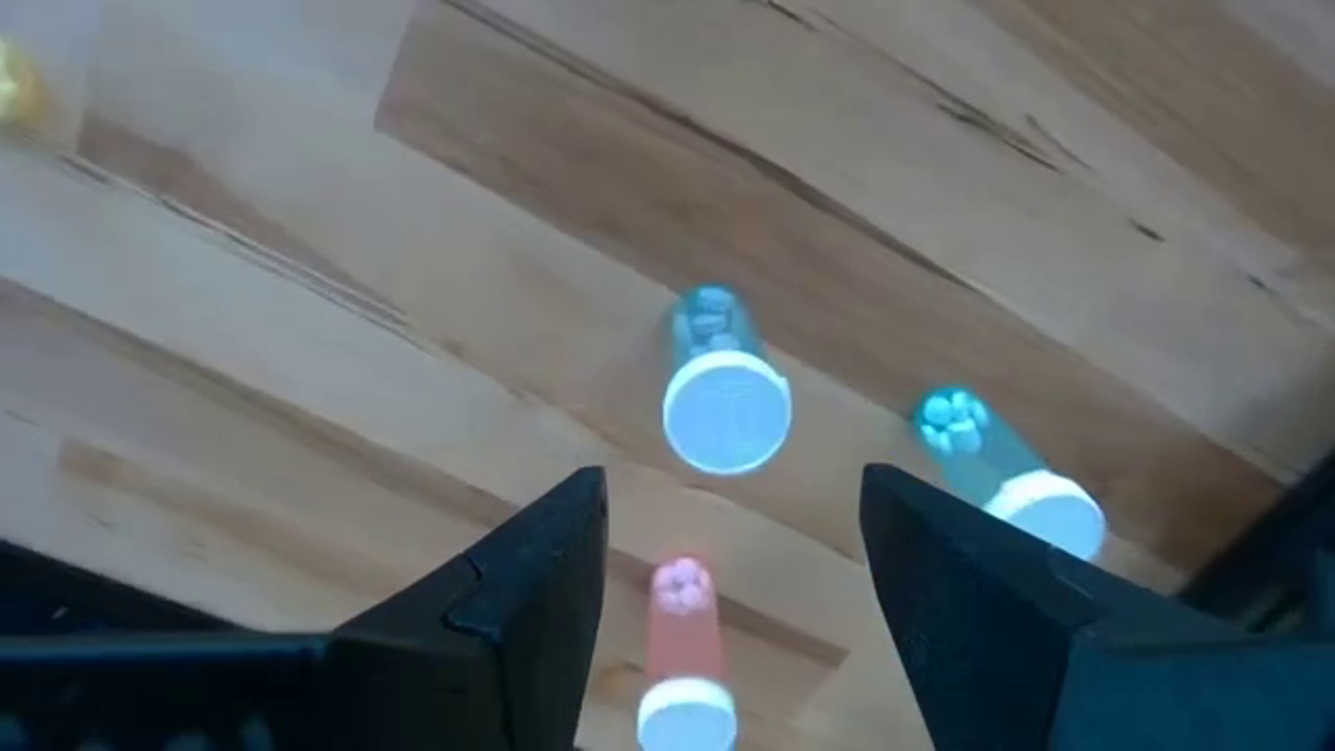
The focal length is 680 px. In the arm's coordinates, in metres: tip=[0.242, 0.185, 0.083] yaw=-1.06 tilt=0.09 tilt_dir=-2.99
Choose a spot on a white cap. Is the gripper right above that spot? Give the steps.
White cap: at (731, 397)
Where the gripper would land: (735, 397)
Error right in the image ≈ -0.001 m
Error up in the image ≈ 0.000 m
Image right, in the arm's axes = (cos(yaw), sin(yaw)) = (cos(-1.06), sin(-1.06)) = (0.489, -0.872)
Image up, in the arm's axes = (-sin(yaw), cos(yaw)) = (0.872, 0.489)
Move = error right × image right + error up × image up = -0.001 × (0.489, -0.872) + 0.000 × (0.872, 0.489) = (0.000, 0.001) m
Goal = tip + move = (0.242, 0.185) + (0.000, 0.001) = (0.242, 0.186) m
Distance to move = √(0.000² + 0.001²) = 0.001 m
Lined up (within 0.02 m)? 0.001 < 0.02, so yes
